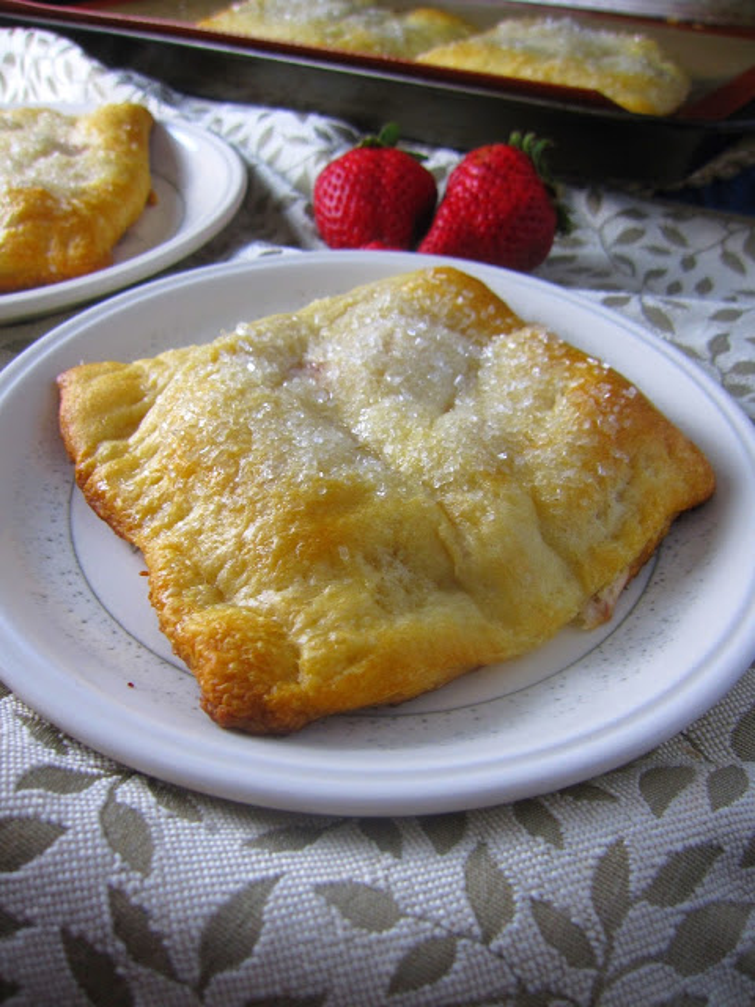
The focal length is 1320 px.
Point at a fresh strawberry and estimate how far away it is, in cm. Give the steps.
Location: (497, 208)
Endpoints: (458, 257), (546, 140)
Apparent span = sqrt((546 - 458)**2 + (257 - 140)**2) = 146 px
Actual span ~ 4.2 cm
Depth = focal length * actual span / apparent span = 1320 * 4.2 / 146 = 38.0 cm
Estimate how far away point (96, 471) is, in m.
0.30
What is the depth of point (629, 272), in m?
0.41
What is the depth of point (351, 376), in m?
0.31
